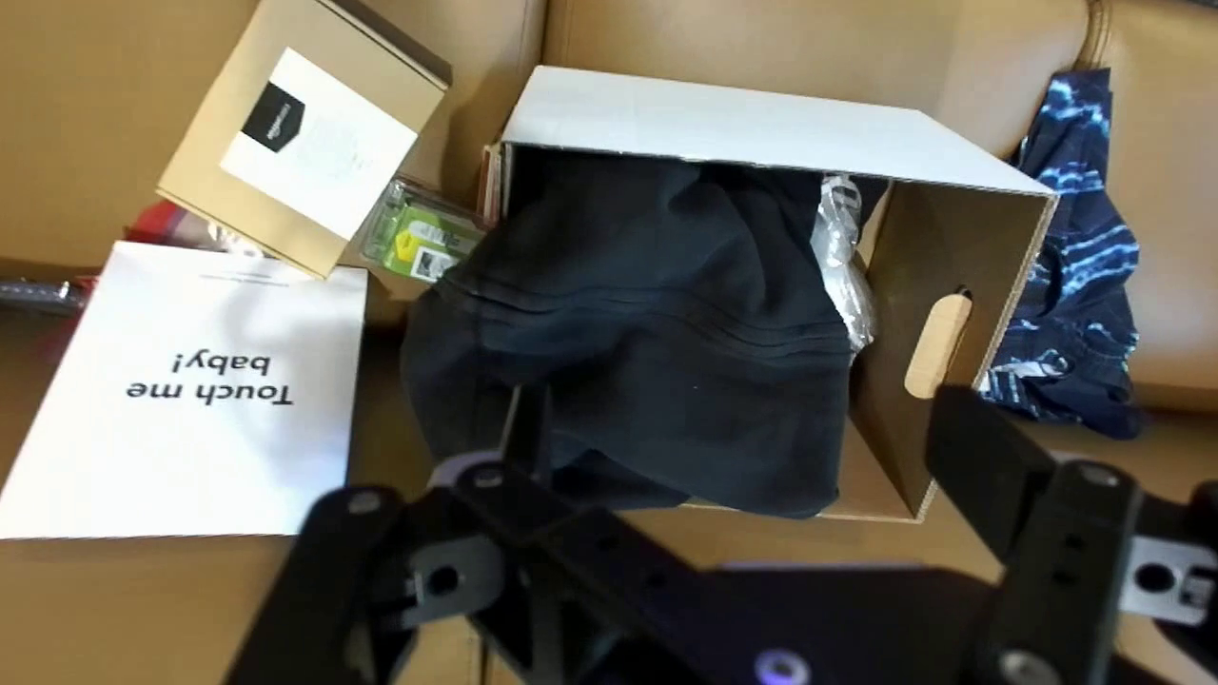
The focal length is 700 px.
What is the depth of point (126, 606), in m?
0.509
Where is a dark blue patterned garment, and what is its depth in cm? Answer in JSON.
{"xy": [1074, 257], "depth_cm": 83.9}
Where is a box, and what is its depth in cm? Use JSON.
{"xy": [760, 119], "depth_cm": 60.7}
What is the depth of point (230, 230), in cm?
67.9
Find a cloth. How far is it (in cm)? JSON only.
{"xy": [656, 352], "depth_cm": 55.5}
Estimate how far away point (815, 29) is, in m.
0.710
